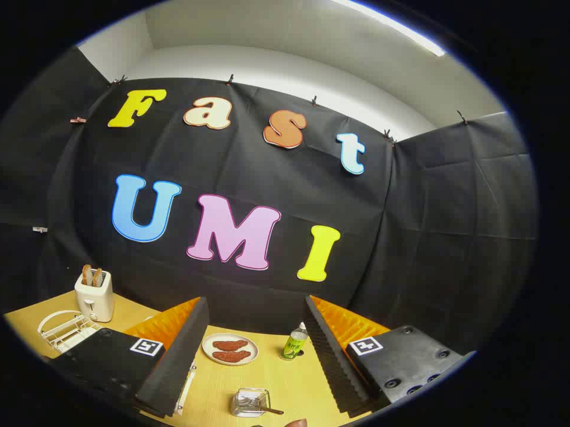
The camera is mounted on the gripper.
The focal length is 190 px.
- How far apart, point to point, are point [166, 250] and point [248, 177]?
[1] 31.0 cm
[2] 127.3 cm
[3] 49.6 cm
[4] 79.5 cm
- [3] 49.6 cm
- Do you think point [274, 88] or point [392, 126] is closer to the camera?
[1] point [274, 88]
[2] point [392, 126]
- [1] point [274, 88]
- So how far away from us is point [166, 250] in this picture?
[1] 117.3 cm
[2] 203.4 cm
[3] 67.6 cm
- [3] 67.6 cm
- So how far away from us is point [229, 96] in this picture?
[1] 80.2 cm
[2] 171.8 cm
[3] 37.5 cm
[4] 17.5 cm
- [1] 80.2 cm
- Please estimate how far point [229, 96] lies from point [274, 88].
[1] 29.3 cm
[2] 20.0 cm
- [1] 29.3 cm
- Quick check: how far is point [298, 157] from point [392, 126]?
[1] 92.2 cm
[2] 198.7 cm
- [1] 92.2 cm
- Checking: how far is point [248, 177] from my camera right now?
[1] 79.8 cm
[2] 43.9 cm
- [1] 79.8 cm
